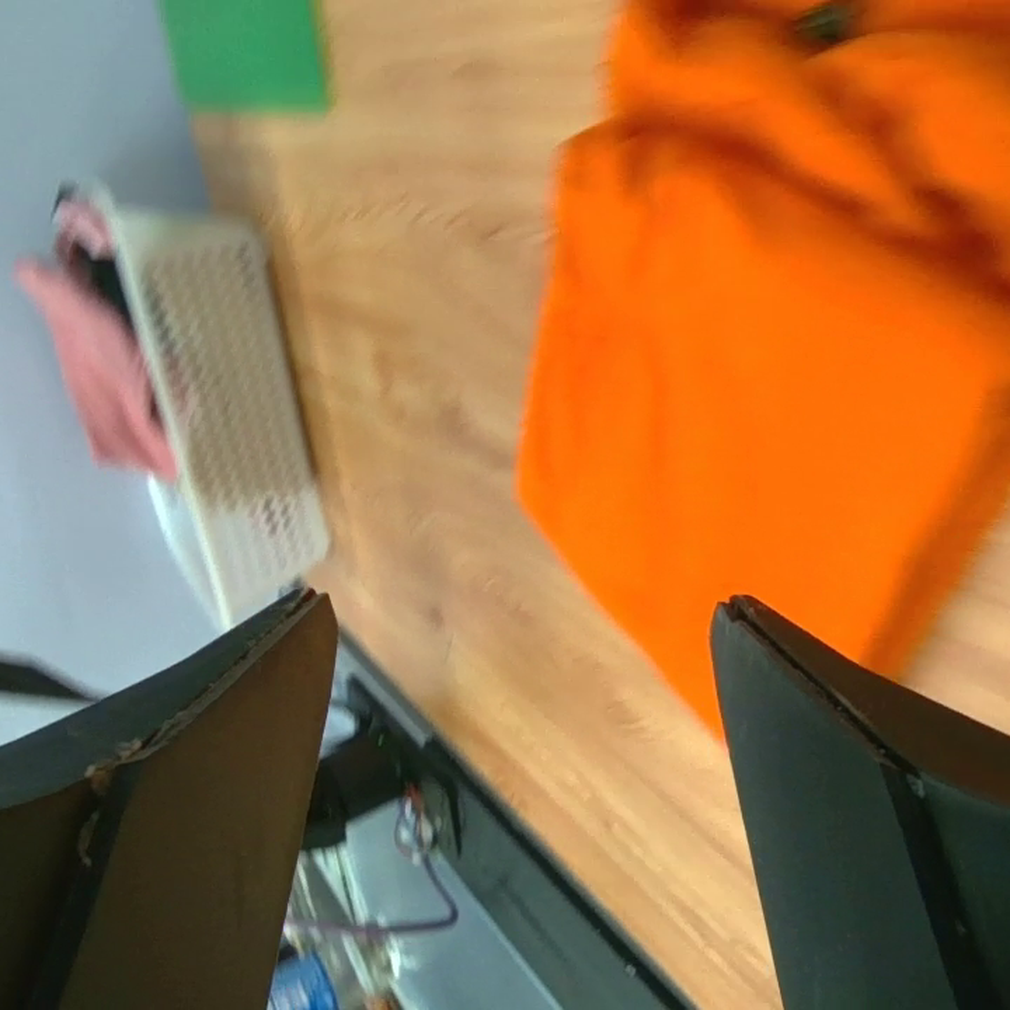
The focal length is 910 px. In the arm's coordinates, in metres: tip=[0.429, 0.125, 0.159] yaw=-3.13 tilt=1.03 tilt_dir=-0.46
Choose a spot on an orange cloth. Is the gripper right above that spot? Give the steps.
Orange cloth: at (873, 219)
Going straight down, the gripper lands at: (951, 440)
Error right in the picture ≈ -0.033 m
Error up in the picture ≈ 0.044 m
Picture right, in the arm's axes = (cos(yaw), sin(yaw)) = (cos(-3.13), sin(-3.13)) = (-1.000, -0.012)
Picture up, in the arm's axes = (-sin(yaw), cos(yaw)) = (0.012, -1.000)
Move = error right × picture right + error up × picture up = -0.033 × (-1.000, -0.012) + 0.044 × (0.012, -1.000) = (0.034, -0.044) m
Goal = tip + move = (0.429, 0.125) + (0.034, -0.044) = (0.463, 0.081) m
Length of the move = √(0.034² + (-0.044)²) = 0.056 m
Lined up (within 0.02 m)? 0.056 ≥ 0.02, so no
